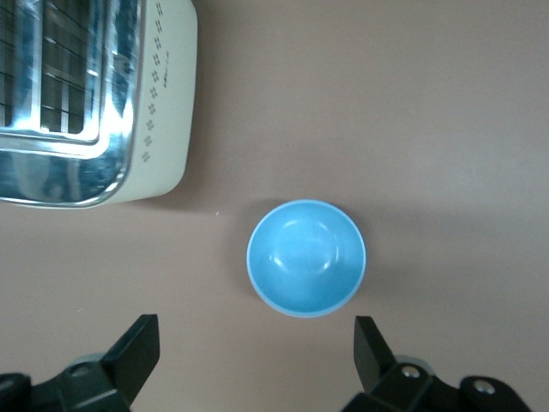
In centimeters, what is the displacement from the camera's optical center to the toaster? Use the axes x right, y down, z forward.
(-13.1, -10.0, 24.1)
